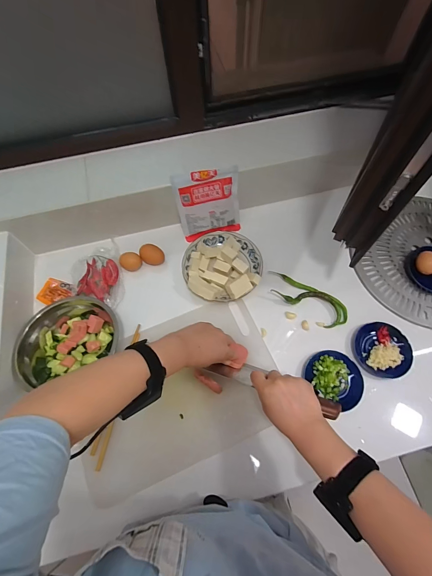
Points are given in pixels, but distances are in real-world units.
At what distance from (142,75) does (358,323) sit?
99.6 cm

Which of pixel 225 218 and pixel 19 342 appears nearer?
pixel 19 342

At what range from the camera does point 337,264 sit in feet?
2.178

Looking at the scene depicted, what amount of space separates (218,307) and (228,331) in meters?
0.058

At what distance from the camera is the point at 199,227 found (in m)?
0.697

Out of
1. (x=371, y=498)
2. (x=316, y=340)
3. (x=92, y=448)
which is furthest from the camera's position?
(x=316, y=340)

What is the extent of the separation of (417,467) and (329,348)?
104.2 cm

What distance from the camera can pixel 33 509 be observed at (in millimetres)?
198

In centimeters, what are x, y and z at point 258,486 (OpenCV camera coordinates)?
(7.3, 34.2, 49.7)

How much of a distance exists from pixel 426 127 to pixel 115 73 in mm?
941

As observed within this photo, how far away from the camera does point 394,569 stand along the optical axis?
0.289 meters

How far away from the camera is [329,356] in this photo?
1.860 feet

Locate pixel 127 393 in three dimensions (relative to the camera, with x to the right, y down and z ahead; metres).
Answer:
(-0.103, 0.123, 0.337)

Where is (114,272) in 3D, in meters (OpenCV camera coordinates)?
(-0.228, -0.034, 0.650)

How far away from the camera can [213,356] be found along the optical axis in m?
0.466

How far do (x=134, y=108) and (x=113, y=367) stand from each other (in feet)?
3.164

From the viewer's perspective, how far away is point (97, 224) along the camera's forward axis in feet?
2.358

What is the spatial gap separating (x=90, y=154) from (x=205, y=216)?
29.7 cm

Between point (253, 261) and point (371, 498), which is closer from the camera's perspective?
point (371, 498)

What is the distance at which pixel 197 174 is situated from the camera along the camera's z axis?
0.619 meters

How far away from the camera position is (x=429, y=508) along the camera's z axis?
1.123m

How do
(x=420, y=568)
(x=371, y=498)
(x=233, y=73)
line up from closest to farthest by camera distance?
(x=420, y=568) → (x=371, y=498) → (x=233, y=73)
